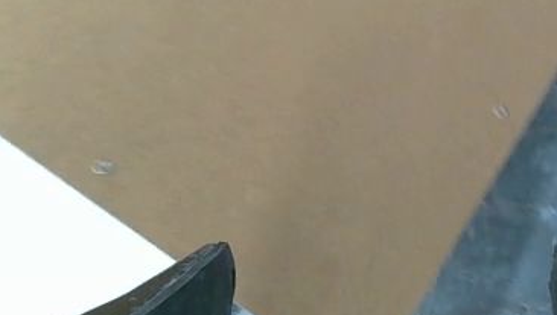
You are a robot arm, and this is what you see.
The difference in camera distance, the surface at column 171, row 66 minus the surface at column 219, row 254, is 9.8 cm.
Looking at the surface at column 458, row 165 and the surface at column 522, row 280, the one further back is the surface at column 522, row 280.
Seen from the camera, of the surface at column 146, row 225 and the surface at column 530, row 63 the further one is the surface at column 530, row 63.
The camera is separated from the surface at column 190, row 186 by 23.0 cm.
